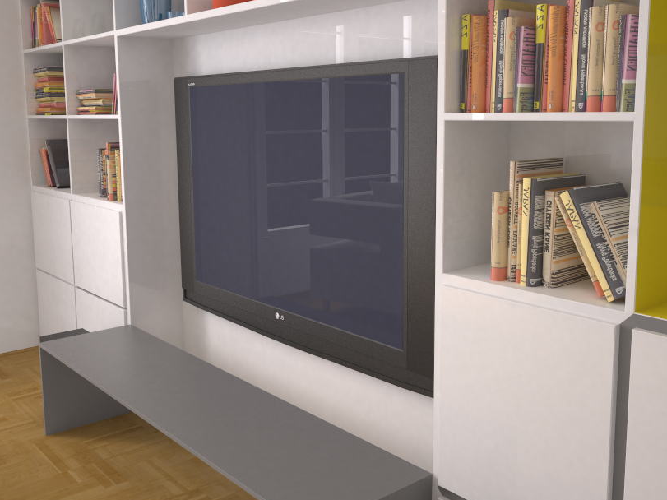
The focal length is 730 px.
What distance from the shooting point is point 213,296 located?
3330 mm

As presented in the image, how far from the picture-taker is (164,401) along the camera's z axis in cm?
263

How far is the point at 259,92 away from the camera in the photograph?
112 inches

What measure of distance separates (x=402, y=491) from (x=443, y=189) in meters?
0.83

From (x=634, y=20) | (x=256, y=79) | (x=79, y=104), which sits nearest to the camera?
(x=634, y=20)

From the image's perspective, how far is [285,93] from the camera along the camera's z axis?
2728mm

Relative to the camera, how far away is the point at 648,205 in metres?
1.54

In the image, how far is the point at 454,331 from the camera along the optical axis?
1.93 m

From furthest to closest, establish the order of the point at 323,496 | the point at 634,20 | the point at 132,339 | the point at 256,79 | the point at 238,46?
the point at 132,339 → the point at 238,46 → the point at 256,79 → the point at 323,496 → the point at 634,20

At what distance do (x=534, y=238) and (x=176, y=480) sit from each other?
6.17ft

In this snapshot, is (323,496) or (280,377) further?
(280,377)

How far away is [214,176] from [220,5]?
2.55 ft

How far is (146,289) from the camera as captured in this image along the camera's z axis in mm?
3607

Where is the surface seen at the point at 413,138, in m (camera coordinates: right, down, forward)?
(0.25, -0.35, 2.25)

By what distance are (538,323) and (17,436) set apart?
2.62 m

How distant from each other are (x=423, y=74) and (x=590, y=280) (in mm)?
785

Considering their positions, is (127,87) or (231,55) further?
(127,87)

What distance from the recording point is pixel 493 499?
6.25 ft

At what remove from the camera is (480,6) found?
192 cm

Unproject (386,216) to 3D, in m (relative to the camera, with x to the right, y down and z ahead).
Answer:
(0.18, -0.11, 2.39)

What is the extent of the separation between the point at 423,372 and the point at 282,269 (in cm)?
79

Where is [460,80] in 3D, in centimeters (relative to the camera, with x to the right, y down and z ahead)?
(34, -45, 190)

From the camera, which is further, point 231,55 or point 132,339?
point 132,339
